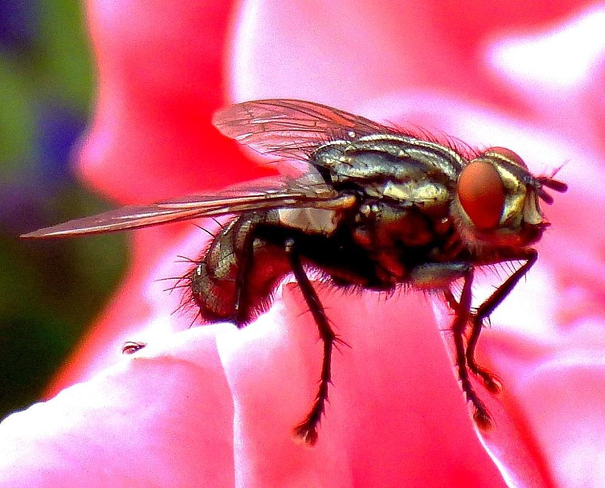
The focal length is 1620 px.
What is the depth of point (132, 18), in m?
0.055
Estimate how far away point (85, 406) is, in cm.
3.8
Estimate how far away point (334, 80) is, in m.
0.052
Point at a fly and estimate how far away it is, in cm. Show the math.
Position in the image: (354, 226)
Opposite edges: (31, 233), (542, 230)
Apparent size = sqrt((542 - 31)^2 + (233 - 230)^2) = 511 px
Real size: about 1.4 cm
Depth = focal length * real size / apparent size = 1620 * 1.4 / 511 = 4.4 cm
